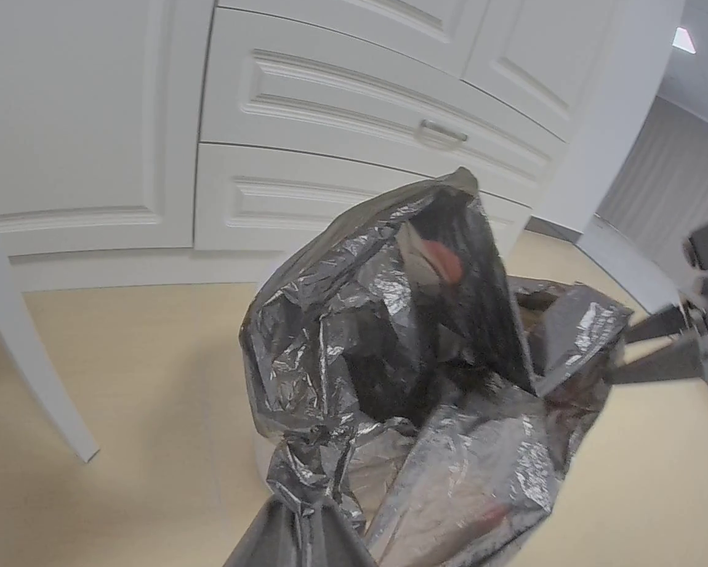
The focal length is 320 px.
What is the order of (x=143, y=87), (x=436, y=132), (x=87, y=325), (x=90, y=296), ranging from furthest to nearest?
(x=436, y=132), (x=90, y=296), (x=87, y=325), (x=143, y=87)

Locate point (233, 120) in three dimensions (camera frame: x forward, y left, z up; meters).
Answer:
(0.407, 0.160, 0.233)

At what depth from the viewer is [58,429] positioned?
205 millimetres

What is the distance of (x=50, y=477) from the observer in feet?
0.690

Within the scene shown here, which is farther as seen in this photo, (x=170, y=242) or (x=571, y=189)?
(x=571, y=189)

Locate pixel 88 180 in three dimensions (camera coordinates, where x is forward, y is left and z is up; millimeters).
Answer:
(352, 366, 161)

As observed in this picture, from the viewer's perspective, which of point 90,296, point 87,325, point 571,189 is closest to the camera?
point 87,325

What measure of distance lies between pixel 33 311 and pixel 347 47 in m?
0.640

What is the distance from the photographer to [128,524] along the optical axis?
21.8 cm

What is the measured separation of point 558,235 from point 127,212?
2.357m

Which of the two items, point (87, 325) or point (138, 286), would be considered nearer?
point (87, 325)

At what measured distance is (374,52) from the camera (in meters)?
0.425

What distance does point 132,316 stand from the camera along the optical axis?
43.8 centimetres

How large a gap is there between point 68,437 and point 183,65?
45.7cm

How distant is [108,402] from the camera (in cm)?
31.5

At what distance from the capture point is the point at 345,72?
0.429m

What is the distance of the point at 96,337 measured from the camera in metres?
0.382

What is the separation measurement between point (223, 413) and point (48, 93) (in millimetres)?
484

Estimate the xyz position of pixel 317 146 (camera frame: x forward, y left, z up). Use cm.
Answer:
(48.6, 5.1, 21.6)

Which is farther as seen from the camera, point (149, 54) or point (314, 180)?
point (314, 180)

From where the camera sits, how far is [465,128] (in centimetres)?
57.0

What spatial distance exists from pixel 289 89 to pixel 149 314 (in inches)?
16.06

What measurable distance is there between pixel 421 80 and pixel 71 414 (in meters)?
0.643
